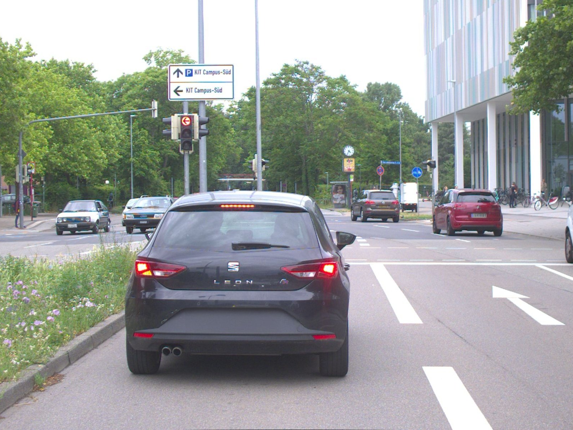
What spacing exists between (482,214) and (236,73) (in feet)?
37.0

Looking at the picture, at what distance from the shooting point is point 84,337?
431 inches

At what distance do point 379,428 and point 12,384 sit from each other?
8.61ft

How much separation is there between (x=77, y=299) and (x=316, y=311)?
16.0 ft

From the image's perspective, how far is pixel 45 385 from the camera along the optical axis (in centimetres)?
878

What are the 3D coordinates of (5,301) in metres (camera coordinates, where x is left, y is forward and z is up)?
(3.10, 13.54, -0.95)

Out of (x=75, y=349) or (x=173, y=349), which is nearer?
(x=173, y=349)

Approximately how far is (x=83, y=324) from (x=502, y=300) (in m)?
6.83

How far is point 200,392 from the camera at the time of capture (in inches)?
355

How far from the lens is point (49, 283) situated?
48.7 feet

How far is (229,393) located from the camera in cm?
892

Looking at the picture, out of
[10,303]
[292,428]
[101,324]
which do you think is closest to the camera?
[292,428]

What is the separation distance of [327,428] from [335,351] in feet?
3.22

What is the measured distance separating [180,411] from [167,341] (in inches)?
23.4

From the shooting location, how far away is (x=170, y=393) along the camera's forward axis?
29.9ft

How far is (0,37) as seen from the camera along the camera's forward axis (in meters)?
59.8

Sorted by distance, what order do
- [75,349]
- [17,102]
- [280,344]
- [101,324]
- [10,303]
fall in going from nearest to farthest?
[280,344] → [75,349] → [101,324] → [10,303] → [17,102]

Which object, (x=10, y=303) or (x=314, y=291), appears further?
(x=10, y=303)

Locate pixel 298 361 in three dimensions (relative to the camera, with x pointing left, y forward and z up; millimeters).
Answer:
(-82, 8599, -1019)

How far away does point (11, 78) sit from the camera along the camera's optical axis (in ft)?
198

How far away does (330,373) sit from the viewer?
9.22 m

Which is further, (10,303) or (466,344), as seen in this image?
(10,303)

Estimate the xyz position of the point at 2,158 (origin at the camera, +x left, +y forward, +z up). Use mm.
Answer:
(17648, 76076, 3504)
